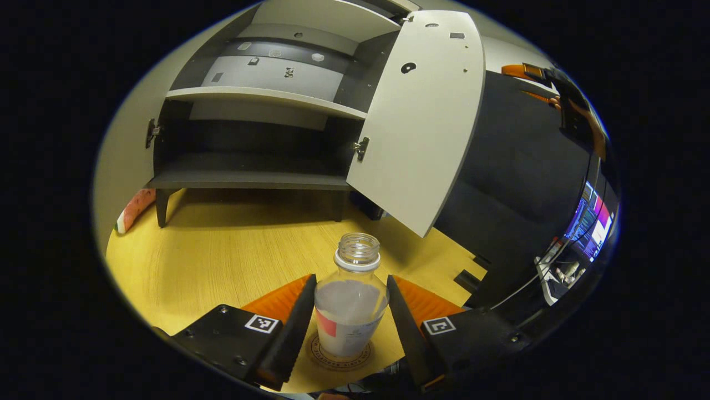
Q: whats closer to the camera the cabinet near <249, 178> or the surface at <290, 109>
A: Going with the cabinet near <249, 178>.
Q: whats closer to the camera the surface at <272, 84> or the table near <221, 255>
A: Going with the table near <221, 255>.
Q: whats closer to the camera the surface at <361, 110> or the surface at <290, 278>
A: Going with the surface at <290, 278>.
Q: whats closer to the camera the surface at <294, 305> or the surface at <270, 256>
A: Going with the surface at <294, 305>.
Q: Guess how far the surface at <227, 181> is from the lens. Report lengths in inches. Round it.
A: It's 10 in away.
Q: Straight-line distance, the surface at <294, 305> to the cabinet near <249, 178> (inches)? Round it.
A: ~11 in
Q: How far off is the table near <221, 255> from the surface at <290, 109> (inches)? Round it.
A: It's about 20 in.
